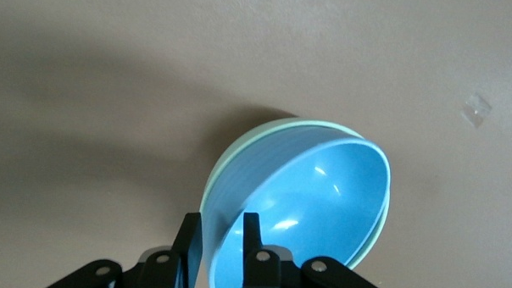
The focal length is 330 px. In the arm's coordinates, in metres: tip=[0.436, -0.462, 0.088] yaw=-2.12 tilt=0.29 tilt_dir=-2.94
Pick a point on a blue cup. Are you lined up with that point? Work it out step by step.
Blue cup: pixel (314, 180)
Going straight down, the gripper lands at: (222, 231)
Gap right in the picture ≈ 0.078 m
Gap up in the picture ≈ -0.017 m, ignoring height (the point only appears above the landing spot because of the viewpoint)
Picture right, in the arm's axes = (cos(yaw), sin(yaw)) = (cos(-2.12), sin(-2.12)) = (-0.522, -0.853)
Picture up, in the arm's axes = (-sin(yaw), cos(yaw)) = (0.853, -0.522)
Move = gap right × picture right + gap up × picture up = 0.078 × (-0.522, -0.853) + (-0.017) × (0.853, -0.522) = (-0.055, -0.058) m
Goal = tip + move = (0.436, -0.462) + (-0.055, -0.058) = (0.381, -0.520) m
Length of the move = √((-0.055)² + (-0.058)²) = 0.080 m
Lined up (within 0.02 m)? 0.080 ≥ 0.02, so no
